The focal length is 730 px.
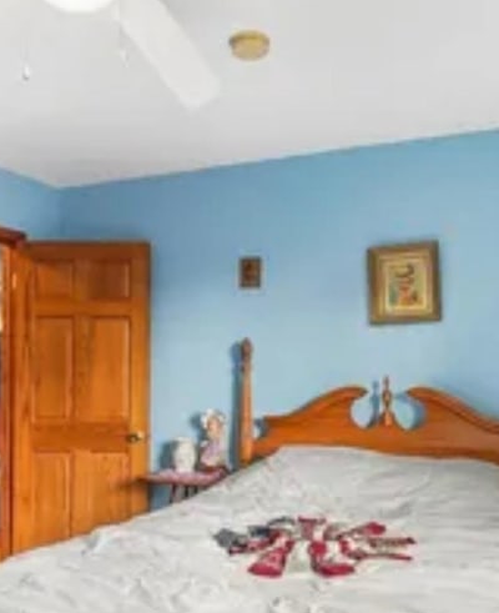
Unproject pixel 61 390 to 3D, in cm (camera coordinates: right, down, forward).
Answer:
(-105, 47, 399)

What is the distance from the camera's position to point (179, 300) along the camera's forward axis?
403 centimetres

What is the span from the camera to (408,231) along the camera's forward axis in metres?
3.59

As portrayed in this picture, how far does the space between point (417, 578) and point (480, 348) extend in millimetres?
1690

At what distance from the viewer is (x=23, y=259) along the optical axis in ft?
13.3

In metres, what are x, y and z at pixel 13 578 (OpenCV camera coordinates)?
(-0.60, 0.69, 1.77)

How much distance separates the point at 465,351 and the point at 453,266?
40cm

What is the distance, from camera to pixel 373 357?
3575mm

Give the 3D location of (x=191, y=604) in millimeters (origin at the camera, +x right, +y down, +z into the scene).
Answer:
(-134, 691, 1644)

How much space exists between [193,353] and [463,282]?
144 centimetres

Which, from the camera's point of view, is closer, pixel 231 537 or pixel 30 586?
pixel 30 586

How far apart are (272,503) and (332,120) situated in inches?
67.1

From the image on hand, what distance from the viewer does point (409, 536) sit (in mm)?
2474

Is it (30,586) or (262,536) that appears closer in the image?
(30,586)

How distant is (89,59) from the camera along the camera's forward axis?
103 inches

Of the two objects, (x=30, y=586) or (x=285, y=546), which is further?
(x=285, y=546)

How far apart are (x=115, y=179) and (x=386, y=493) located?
7.75 feet

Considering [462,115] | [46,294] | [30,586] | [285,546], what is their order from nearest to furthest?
[30,586] → [285,546] → [462,115] → [46,294]

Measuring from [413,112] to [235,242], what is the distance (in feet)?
3.75

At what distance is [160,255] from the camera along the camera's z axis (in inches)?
161

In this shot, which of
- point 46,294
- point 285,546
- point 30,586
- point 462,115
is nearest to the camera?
point 30,586

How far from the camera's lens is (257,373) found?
379 cm

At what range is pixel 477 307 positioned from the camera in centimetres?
343
